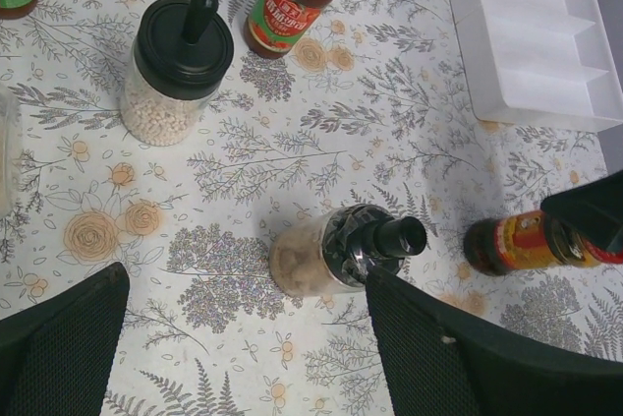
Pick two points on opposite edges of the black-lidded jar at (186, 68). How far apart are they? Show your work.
Actual size ~ 5.8 cm
Endpoints: (133, 55), (222, 78)
Size in the image = sqrt((222 - 133)**2 + (78 - 55)**2) = 92 px
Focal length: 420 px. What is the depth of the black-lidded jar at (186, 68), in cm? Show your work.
Distance = focal length * actual size / size in the image = 420 * 5.8 / 92 = 26.5 cm
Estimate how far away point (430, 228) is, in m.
0.461
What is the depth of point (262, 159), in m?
0.396
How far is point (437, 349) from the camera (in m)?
0.094
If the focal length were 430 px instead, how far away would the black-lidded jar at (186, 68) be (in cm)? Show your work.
Distance = focal length * actual size / size in the image = 430 * 5.8 / 92 = 27.1 cm
